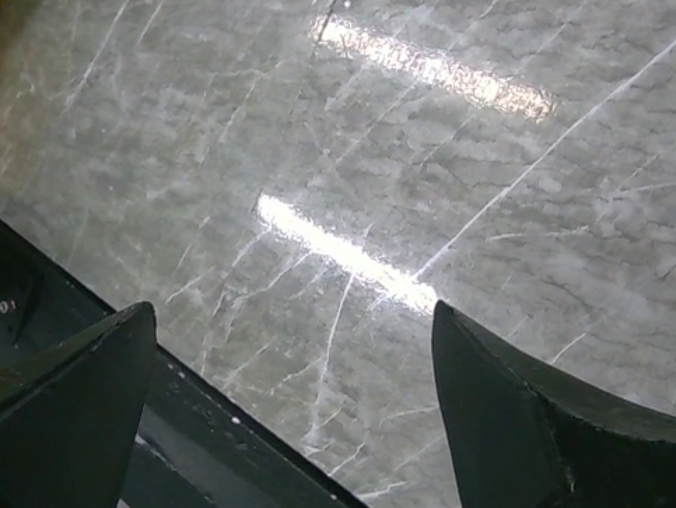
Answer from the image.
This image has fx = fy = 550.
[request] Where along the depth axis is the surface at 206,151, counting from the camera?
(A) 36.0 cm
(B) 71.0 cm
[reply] A
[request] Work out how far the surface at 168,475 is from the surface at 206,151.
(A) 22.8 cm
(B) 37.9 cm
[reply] A
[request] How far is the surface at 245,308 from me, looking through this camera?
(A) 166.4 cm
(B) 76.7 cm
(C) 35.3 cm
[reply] C
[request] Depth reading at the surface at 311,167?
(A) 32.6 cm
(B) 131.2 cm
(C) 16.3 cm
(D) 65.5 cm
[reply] A
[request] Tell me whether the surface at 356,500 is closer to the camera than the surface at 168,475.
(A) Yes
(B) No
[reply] A
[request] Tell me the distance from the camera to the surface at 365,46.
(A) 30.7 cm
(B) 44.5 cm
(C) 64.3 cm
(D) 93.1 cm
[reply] A
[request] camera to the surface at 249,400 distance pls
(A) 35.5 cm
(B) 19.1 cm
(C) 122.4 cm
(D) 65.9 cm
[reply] A
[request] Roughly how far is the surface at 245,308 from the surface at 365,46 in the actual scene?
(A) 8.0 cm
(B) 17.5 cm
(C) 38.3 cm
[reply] B
